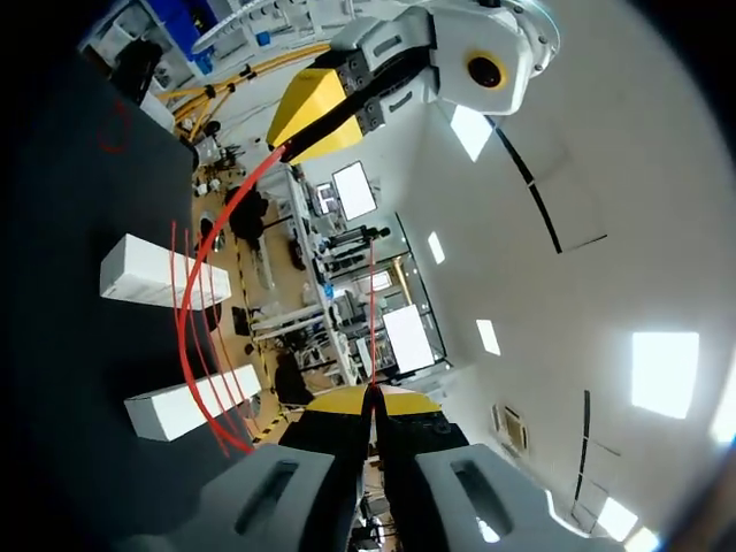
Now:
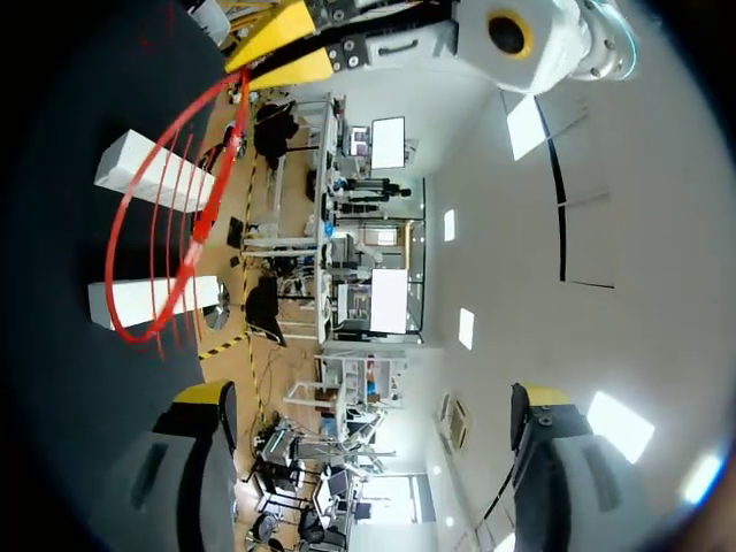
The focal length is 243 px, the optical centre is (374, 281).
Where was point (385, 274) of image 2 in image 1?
[396, 315]
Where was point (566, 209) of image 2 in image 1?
[537, 186]
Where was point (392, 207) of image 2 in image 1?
[377, 250]
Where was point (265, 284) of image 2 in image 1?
[285, 362]
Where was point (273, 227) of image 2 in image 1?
[274, 305]
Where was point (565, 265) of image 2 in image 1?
[556, 236]
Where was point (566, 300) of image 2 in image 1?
[568, 268]
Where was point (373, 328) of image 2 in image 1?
[401, 370]
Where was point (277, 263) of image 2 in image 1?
[289, 339]
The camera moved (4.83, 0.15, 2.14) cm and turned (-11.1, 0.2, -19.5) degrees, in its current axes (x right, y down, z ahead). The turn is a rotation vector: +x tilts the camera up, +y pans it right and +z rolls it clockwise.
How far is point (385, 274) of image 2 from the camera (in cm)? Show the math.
Match in image 1: (396, 315)
Lens distortion: small
Corrected for the turn = (396, 315) rotated by (11.1, -0.2, 19.5) degrees = (390, 274)
Parallax in x = 390 - 385 = 5 px, too small to triangulate
Depth ≈ 231.3 cm
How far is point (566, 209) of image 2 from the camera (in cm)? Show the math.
Match in image 1: (537, 186)
Lens distortion: too large to triangulate
Depth ≈ 135.8 cm
